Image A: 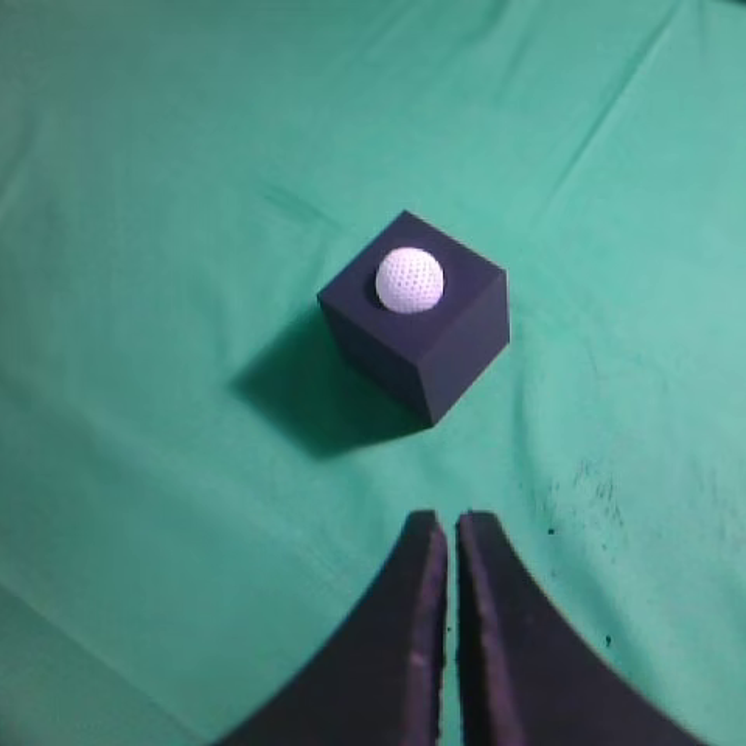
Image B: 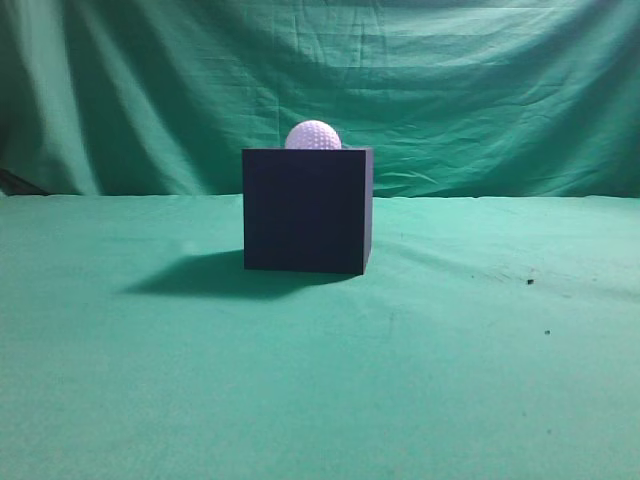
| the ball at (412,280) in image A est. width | 40 mm |
